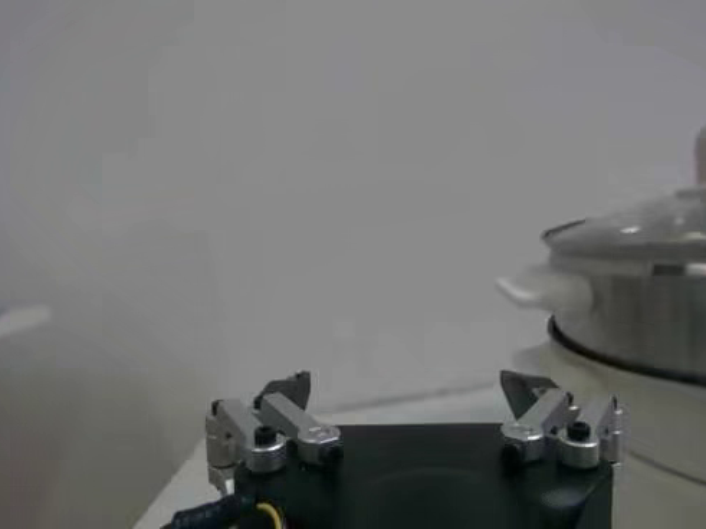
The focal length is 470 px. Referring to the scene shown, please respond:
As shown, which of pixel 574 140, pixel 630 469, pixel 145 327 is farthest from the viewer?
pixel 145 327

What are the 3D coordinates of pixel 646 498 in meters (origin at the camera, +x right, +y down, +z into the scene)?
(0.167, 0.133, 0.255)

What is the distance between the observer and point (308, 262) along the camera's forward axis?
622 millimetres

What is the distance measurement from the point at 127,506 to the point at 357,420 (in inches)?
14.21

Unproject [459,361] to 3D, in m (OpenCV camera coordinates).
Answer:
(0.144, 0.130, 0.626)

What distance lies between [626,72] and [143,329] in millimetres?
707

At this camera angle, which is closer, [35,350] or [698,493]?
[698,493]

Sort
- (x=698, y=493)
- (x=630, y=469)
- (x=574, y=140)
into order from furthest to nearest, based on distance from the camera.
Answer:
(x=574, y=140), (x=630, y=469), (x=698, y=493)

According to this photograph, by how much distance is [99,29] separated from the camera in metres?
0.604

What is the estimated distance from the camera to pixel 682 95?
0.570 m

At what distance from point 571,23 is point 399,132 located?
25.1cm

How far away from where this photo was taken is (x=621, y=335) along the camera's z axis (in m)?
0.251

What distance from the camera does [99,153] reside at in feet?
2.038

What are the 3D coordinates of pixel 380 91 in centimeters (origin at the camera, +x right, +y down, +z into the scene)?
(3.5, -21.6, 59.1)

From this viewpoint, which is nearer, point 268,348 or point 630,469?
point 630,469

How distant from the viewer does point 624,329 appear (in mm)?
248

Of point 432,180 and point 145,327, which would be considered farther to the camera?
point 145,327

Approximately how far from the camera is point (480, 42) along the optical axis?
0.576m

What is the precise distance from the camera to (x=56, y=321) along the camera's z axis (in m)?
0.650

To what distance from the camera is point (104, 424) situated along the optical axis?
0.664m

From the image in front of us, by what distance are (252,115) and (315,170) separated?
104 mm

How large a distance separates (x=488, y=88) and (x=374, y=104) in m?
0.144

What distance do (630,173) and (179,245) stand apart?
23.32 inches
